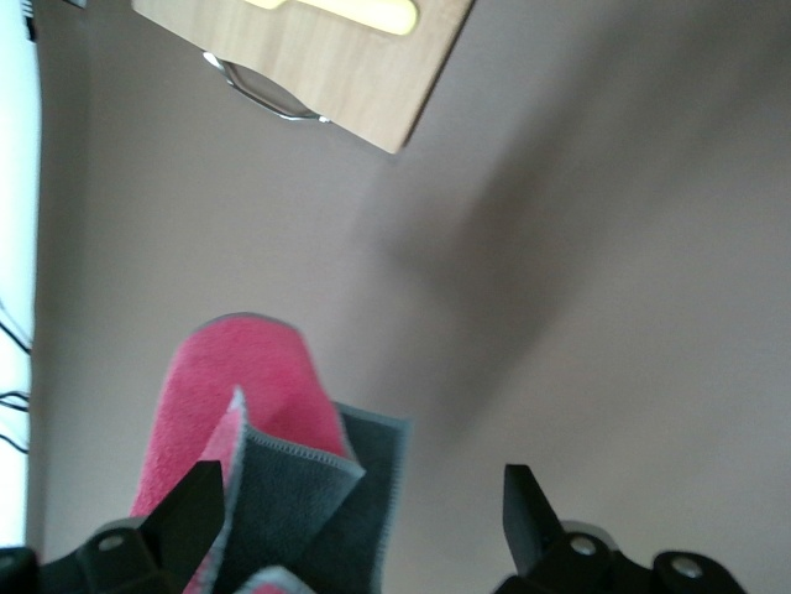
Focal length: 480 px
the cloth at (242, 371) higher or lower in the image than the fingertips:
higher
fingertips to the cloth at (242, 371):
69 mm
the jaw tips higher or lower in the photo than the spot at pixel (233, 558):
higher
